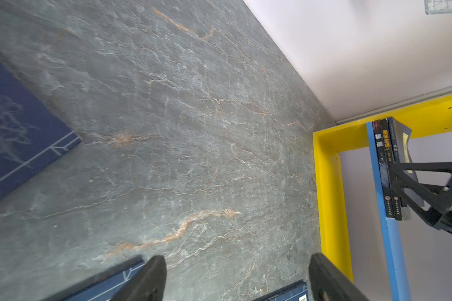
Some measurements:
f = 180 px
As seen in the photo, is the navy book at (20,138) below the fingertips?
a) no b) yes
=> a) no
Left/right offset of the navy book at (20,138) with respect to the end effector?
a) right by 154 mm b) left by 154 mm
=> b) left by 154 mm
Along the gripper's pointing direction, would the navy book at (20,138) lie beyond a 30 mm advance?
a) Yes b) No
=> a) Yes
